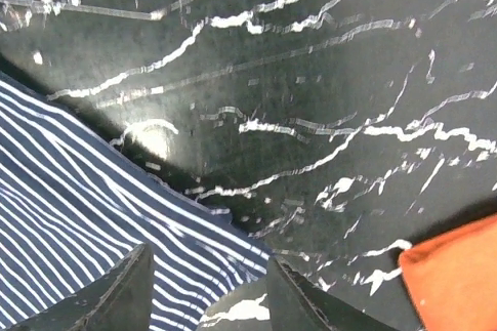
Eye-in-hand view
Input: Do I correct left or right to get aligned with the orange garment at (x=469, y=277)?
Output: right
Input: Approach-axis distance from fingertips to the orange garment, please. Report lengths in cm. No need to be exact. Write numbers in words.
Output: two centimetres
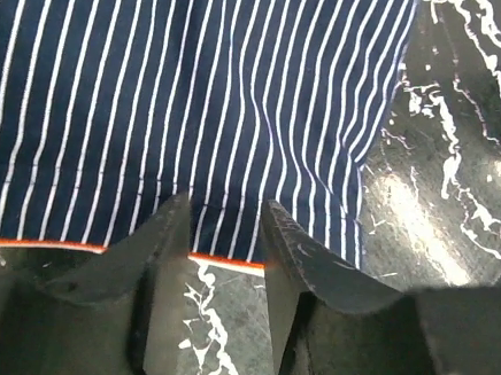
Input: Do I correct left or right to get aligned with the cloth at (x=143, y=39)?
Output: left
Input: Approach-axis distance from fingertips to the cloth, please. Report lengths in cm. No need to be exact. Write numbers in words.
Output: four centimetres
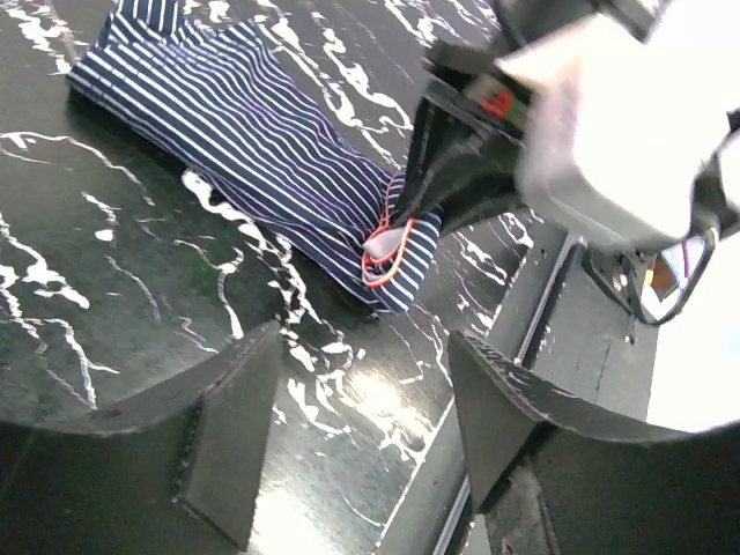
Input: Do I correct left or right to get aligned with the cloth at (x=204, y=91)?
Output: left
Input: Approach-axis distance from fingertips to the cloth at (x=204, y=91), please. Report lengths in cm. No need to be exact. Write numbers in words.
Output: sixteen centimetres
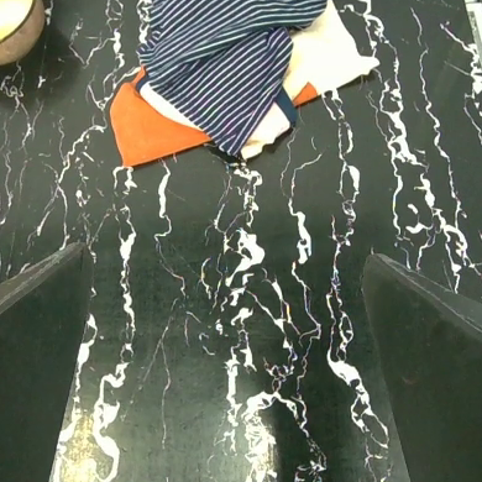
Input: Do I correct left or right to get aligned with the cream garment at (x=325, y=61)?
Output: right
Input: Approach-axis distance from fingertips to the orange garment at (x=146, y=135), please. Report lengths in cm. No need to be exact. Write numbers in words.
Output: thirty-one centimetres
